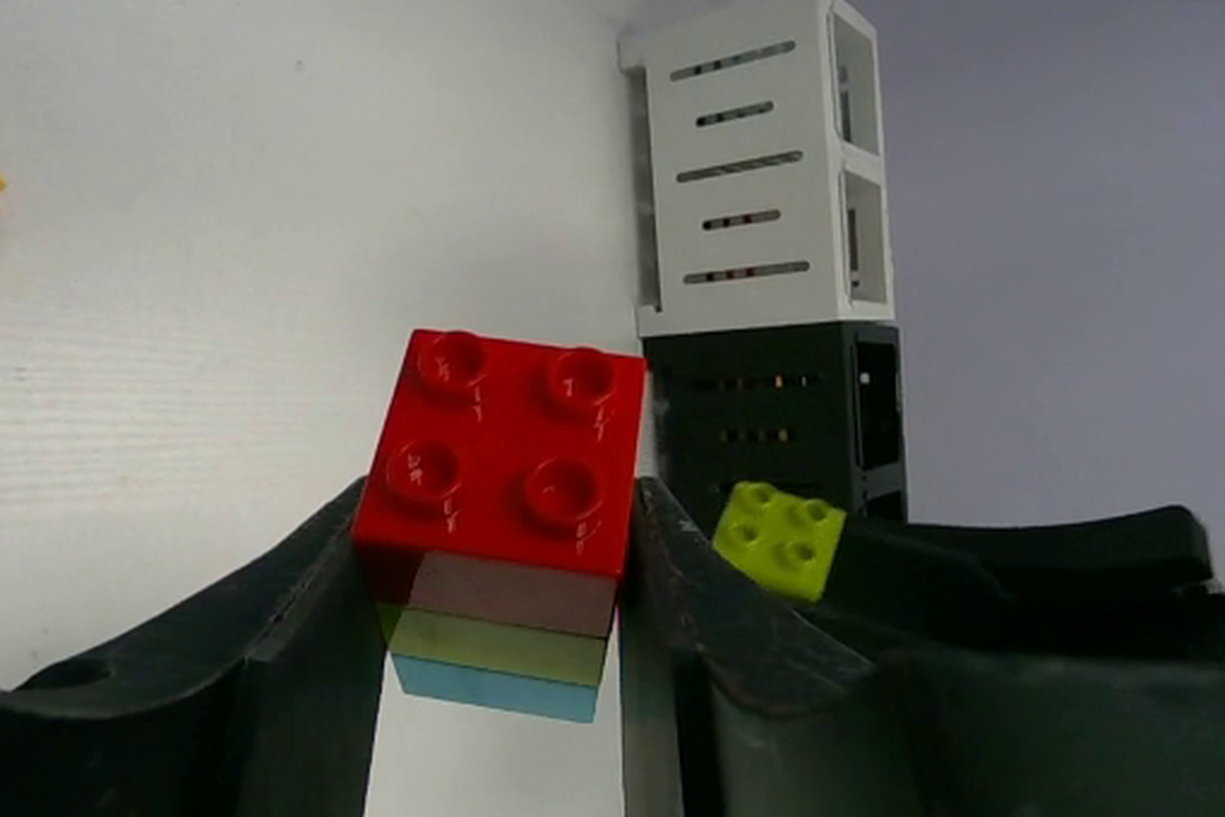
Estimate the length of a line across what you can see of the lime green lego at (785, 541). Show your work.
Physical size ≈ 3.3 cm
Edge pixels: (721, 520), (833, 558)
Size in the image = sqrt((833 - 721)^2 + (558 - 520)^2) = 118 px
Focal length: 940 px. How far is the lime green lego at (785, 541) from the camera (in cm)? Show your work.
Distance from the camera = focal length * physical size / size in the image = 940 * 3.3 / 118 = 26.3 cm
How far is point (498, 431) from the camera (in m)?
0.121
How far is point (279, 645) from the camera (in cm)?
8.4
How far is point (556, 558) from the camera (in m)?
0.113
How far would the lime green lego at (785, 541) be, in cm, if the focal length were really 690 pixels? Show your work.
Distance from the camera = focal length * physical size / size in the image = 690 * 3.3 / 118 = 19.3 cm
